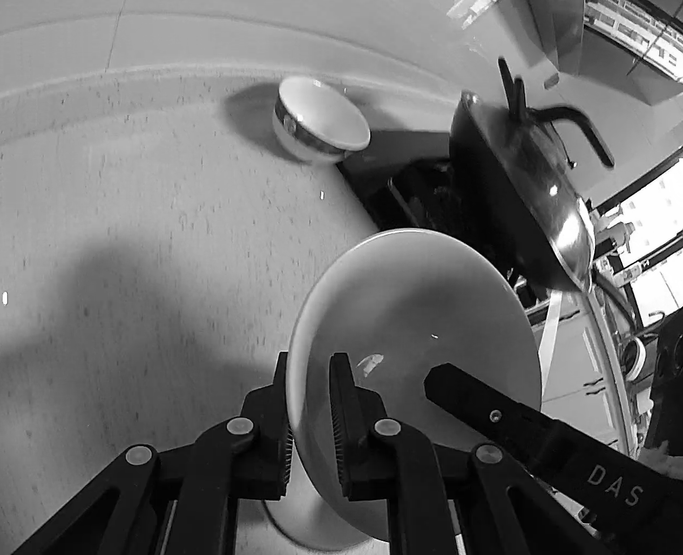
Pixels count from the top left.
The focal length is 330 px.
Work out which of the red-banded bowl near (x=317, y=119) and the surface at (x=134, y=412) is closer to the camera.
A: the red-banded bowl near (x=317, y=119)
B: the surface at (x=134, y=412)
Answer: B
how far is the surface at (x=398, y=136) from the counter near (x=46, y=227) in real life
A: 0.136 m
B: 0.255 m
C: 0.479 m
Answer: C
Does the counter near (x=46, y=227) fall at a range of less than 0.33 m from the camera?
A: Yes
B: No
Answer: A
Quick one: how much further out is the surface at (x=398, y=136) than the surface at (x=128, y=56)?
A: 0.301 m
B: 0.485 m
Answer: A
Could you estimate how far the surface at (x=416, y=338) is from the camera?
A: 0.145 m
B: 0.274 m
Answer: A
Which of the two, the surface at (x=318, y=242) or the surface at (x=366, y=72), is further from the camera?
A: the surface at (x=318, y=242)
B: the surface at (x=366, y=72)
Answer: B
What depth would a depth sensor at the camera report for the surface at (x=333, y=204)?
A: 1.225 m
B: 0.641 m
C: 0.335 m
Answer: C
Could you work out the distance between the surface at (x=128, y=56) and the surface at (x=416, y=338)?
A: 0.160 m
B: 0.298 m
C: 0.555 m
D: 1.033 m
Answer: B
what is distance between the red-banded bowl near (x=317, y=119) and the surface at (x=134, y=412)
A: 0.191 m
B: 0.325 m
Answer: B
